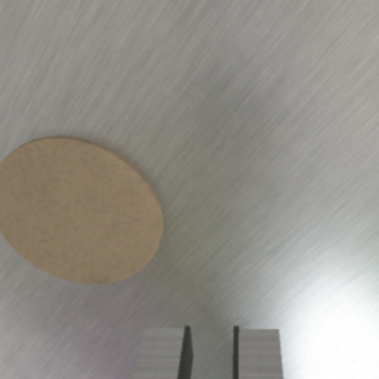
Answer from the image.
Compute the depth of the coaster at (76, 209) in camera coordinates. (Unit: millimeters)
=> 243 millimeters or so.
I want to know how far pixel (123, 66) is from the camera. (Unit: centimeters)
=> Looks like 20.8 centimeters.
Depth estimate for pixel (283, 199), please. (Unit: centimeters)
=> 22.9 centimeters, roughly.
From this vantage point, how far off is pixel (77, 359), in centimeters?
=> I'd estimate 30.9 centimeters.
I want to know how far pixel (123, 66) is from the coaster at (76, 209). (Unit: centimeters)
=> They're about 8.1 centimeters apart.
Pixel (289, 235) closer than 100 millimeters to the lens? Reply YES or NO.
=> NO
